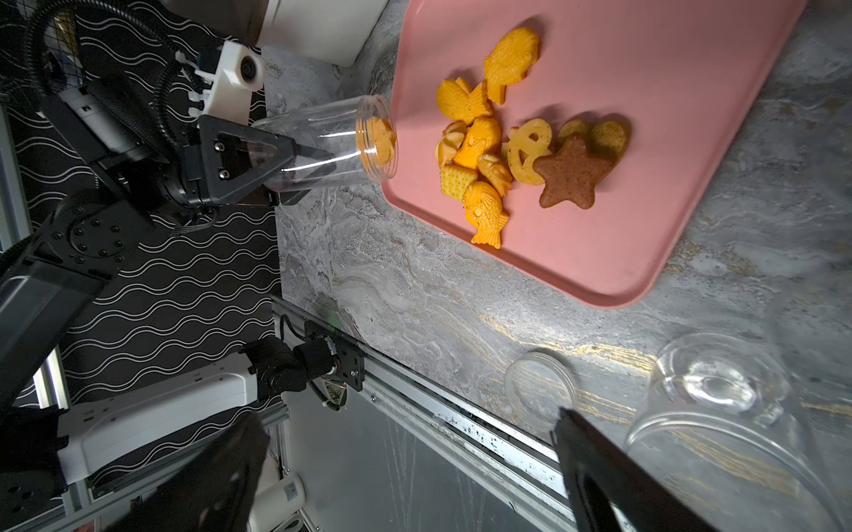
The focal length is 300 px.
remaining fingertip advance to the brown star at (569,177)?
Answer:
approximately 15.5 cm
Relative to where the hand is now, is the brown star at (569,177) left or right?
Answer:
right
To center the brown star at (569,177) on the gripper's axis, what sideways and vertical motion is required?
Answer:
right: 11.1 cm / up: 4.2 cm
